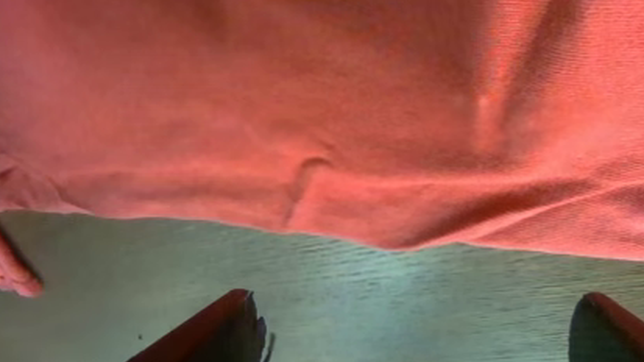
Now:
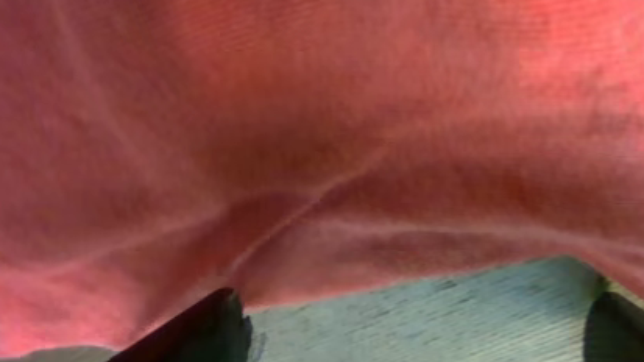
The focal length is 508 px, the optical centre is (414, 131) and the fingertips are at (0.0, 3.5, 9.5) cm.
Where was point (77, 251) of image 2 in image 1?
[409, 177]
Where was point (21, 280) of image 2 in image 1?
[344, 183]
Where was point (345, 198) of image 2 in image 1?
[628, 195]
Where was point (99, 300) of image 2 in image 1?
[394, 212]
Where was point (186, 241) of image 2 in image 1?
[494, 191]
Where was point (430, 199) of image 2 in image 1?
out of view
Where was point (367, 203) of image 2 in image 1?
[643, 202]
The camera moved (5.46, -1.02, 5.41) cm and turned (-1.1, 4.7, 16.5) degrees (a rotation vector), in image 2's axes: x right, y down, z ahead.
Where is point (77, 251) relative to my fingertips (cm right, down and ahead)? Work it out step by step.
In image 1: (409, 177)
Lens distortion: small
Without the rotation = (409, 177) rotated by (1.1, -4.7, -16.5) degrees = (380, 173)
Shift in x = 380 - 77 = 303 px
Pixels from centre = 380 - 414 = -34 px
Depth = (focal length * move right - pixels from centre * move ahead) / shift = (508 * 5.46 - (-34) * 5.41) / 303 = (2773.68 - (-183.94)) / 303 = 2957.62 / 303 = 9.8 cm
Right of the camera = (x - centre x) * depth / focal length = (77 - 414) * 9.8 / 508 = -6.5 cm
Down from the camera = (y - centre y) * depth / focal length = (251 - 131) * 9.8 / 508 = 2.3 cm
Offset = (right, down, depth) - fingertips = (-6.5, 2.3, 9.8) - (0.0, 3.5, 9.5) = (-6.5, -1.2, 0.3) cm
Would the fingertips close on that exact spot? no
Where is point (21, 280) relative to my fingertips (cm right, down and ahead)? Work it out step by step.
In image 1: (344, 183)
Lens distortion: small
Without the rotation = (344, 183) rotated by (1.1, -4.7, -16.5) degrees = (318, 198)
Shift in x = 318 - 21 = 297 px
Pixels from centre = 318 - 414 = -96 px
Depth = (focal length * move right - pixels from centre * move ahead) / shift = (508 * 5.46 - (-96) * 5.41) / 297 = (2773.68 - (-519.36)) / 297 = 3293.04 / 297 = 11.1 cm
Right of the camera = (x - centre x) * depth / focal length = (21 - 414) * 11.1 / 508 = -8.6 cm
Down from the camera = (y - centre y) * depth / focal length = (280 - 131) * 11.1 / 508 = 3.3 cm
Offset = (right, down, depth) - fingertips = (-8.6, 3.3, 11.1) - (0.0, 3.5, 9.5) = (-8.6, -0.2, 1.6) cm
Would the fingertips close on that exact spot? no
